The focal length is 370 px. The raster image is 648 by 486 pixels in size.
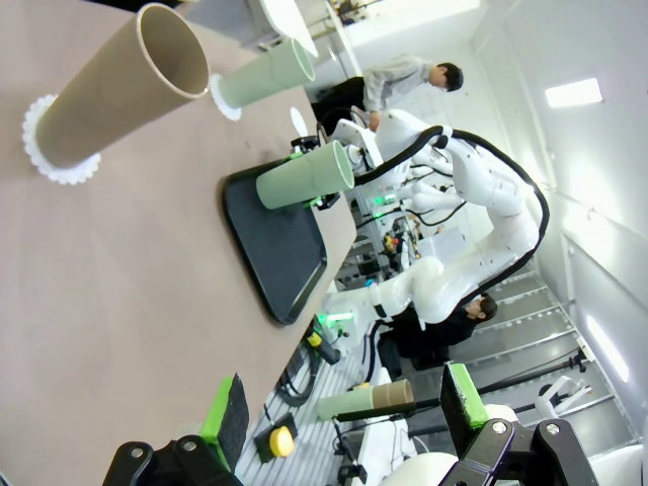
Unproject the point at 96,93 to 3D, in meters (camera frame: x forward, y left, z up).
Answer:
(0.215, 0.164, 0.112)

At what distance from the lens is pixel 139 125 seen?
0.253 m

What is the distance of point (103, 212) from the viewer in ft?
1.050

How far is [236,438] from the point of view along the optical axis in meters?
0.111

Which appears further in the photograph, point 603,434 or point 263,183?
point 603,434

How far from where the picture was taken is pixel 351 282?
9.364 feet

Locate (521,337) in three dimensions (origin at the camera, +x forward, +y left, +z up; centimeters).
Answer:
(383.6, -233.3, -104.6)

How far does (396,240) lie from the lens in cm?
269.1

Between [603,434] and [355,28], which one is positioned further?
[355,28]

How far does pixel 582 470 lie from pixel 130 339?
13.94 inches

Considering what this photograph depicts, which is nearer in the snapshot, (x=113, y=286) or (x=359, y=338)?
(x=113, y=286)

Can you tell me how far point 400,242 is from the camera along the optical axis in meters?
2.757

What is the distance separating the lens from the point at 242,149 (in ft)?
2.087

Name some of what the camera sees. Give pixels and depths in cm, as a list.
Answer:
- brown cup (112, 91): 21.3 cm

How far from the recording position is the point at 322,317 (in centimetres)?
109.1

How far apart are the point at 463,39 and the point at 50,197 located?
5.269 meters

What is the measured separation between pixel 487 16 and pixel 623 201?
285.2cm

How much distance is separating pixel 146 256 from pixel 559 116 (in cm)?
388.2
